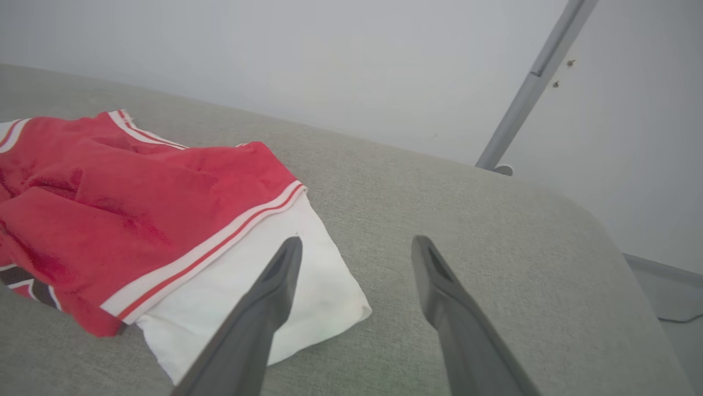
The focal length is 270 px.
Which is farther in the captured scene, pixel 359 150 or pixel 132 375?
pixel 359 150

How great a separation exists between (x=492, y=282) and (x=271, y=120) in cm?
33.2

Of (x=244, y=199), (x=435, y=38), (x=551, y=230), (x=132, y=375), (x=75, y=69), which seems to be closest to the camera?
(x=132, y=375)

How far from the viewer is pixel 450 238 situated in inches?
10.66

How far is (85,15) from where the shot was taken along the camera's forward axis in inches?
18.95

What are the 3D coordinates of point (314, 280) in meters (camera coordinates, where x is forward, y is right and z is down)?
(0.211, -0.027, 0.064)

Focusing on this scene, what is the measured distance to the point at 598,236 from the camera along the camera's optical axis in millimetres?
332

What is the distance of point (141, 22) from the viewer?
478mm

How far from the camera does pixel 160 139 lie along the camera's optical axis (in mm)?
291

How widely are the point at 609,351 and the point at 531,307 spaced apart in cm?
7.0

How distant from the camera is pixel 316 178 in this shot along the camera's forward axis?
0.30 metres

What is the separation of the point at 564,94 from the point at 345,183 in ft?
1.62

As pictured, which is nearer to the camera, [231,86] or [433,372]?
[433,372]

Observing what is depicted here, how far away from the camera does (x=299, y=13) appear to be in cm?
43.6

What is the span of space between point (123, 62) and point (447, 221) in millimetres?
686

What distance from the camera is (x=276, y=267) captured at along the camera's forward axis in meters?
0.09

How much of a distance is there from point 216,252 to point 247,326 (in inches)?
5.72

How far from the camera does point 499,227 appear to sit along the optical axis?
0.983 ft

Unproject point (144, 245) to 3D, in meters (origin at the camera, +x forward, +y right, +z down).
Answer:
(0.168, -0.129, 0.029)

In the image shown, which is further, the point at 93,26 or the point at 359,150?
the point at 93,26

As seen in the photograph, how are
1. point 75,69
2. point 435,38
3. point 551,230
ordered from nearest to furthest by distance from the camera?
point 551,230, point 435,38, point 75,69

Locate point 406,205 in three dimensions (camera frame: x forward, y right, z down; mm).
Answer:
(294, 60, 8)

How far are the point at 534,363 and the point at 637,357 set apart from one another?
0.11m
